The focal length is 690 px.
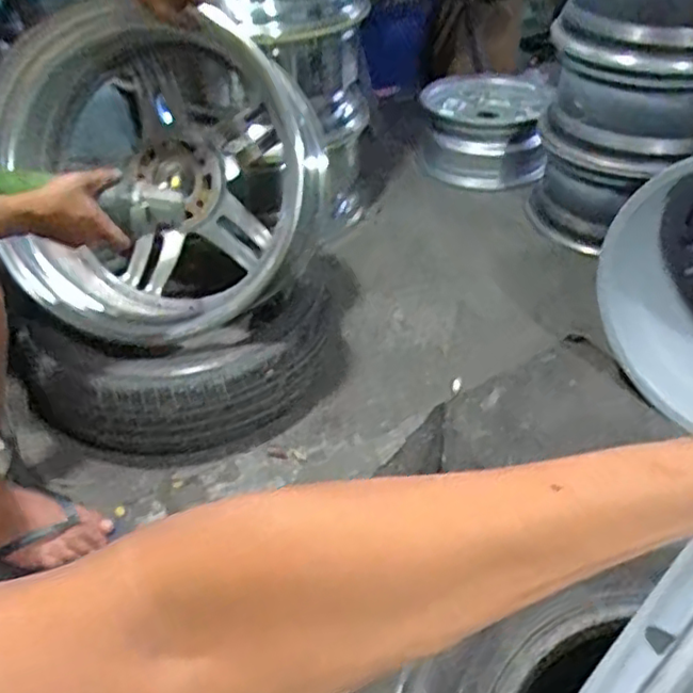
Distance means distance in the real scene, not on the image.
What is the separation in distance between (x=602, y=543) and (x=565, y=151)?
4.765 feet

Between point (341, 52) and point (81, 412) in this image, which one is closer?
point (81, 412)

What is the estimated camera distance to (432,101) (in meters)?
1.834

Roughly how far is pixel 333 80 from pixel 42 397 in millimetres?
873

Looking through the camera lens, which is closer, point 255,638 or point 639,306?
point 255,638

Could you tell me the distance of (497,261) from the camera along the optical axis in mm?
1472

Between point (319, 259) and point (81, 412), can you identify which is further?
point (319, 259)

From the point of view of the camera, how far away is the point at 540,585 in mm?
270

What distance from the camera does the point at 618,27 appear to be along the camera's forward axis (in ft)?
4.480

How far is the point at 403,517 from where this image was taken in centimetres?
25.4

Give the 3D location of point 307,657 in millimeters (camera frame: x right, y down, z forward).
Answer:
(-13, 106, 237)

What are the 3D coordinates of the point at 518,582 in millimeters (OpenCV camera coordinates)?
(66, 90, 265)

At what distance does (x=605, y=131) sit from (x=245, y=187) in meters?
0.785

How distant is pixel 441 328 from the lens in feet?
4.376

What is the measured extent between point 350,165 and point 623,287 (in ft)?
2.446

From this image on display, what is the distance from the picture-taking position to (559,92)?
5.075 feet

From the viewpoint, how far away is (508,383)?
1.153m

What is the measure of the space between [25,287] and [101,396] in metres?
0.236

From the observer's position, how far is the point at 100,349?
3.684 feet

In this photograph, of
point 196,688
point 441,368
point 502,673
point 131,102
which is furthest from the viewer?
point 131,102

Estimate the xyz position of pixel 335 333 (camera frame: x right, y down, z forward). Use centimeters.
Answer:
(-1.8, -2.2, 113.9)

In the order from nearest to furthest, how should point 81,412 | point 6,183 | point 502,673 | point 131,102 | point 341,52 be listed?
point 502,673 → point 6,183 → point 81,412 → point 341,52 → point 131,102

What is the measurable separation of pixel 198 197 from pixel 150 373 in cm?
30.0
